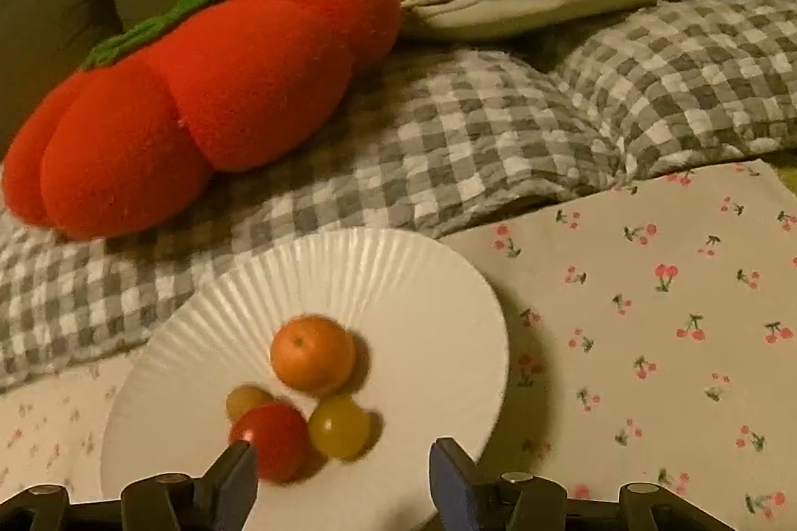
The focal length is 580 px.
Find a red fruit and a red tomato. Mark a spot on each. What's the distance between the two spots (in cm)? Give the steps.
Red fruit: at (255, 75), depth ≈ 32.9 cm
Red tomato: at (276, 430), depth ≈ 25.6 cm
Offset in the image plane ≈ 20.0 cm
Depth offset = 32.9 - 25.6 = 7.3 cm
Total distance = sqrt(offset in the image plane^2 + depth offset^2) = sqrt(20.0^2 + 7.3^2) = 21.3 cm
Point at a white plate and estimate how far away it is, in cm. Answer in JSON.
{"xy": [427, 315], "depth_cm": 27.8}
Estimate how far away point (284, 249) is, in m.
0.343
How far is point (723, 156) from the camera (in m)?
0.282
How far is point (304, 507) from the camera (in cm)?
24.4
